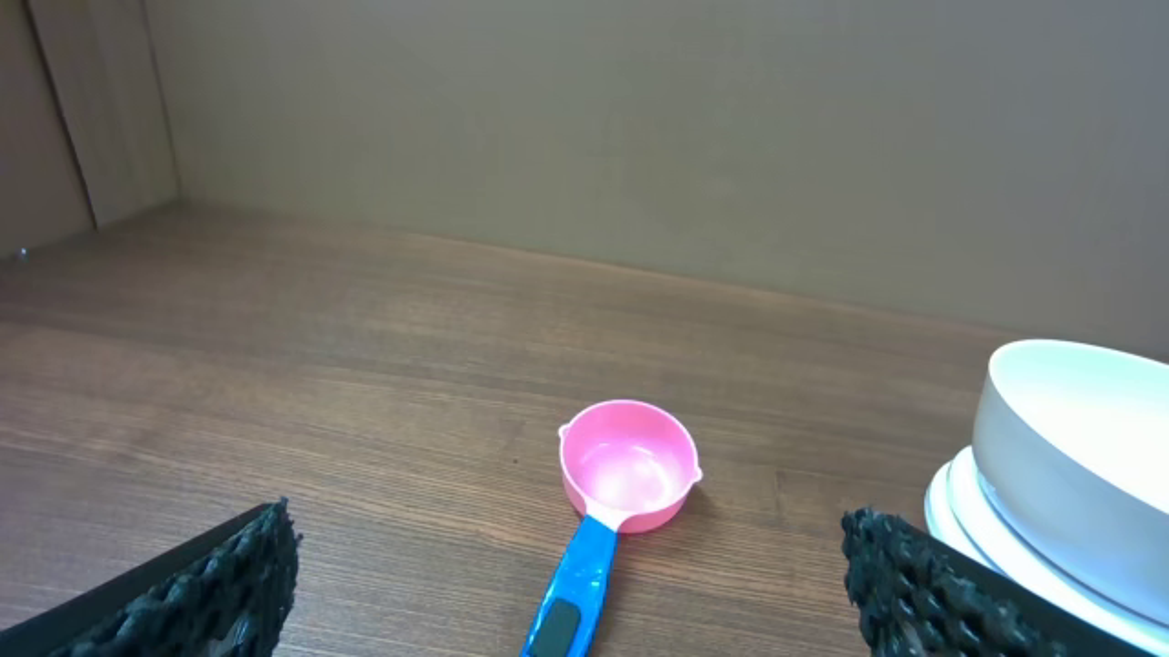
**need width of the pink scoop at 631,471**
7.7 centimeters

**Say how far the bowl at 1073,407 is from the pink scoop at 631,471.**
26.2 centimeters

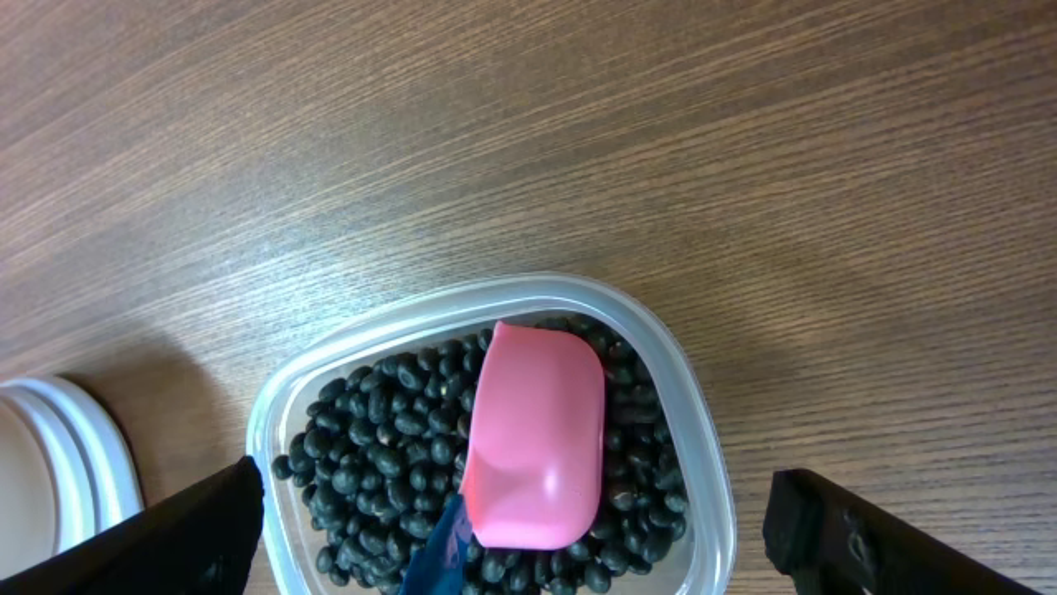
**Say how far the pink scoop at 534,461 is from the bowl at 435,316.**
5.6 centimeters

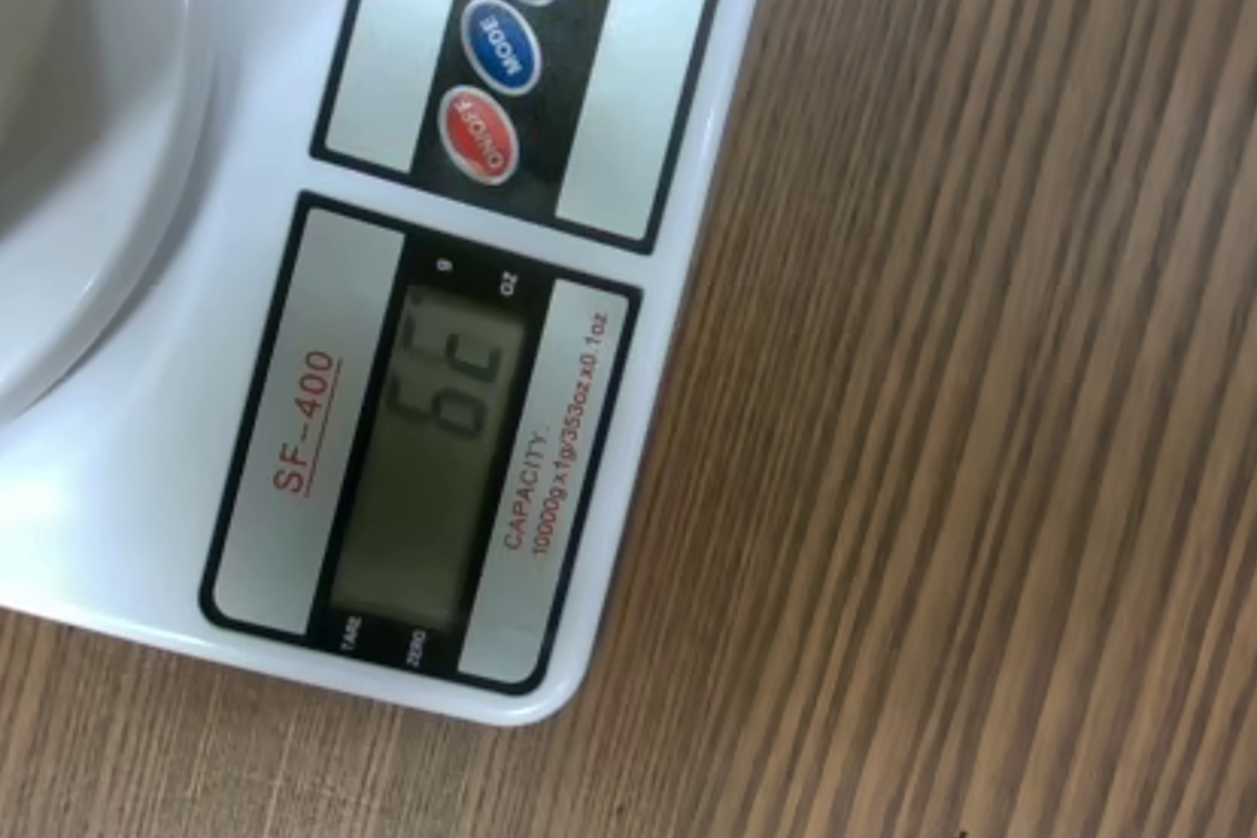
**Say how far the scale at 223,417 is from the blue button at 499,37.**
7.2 centimeters

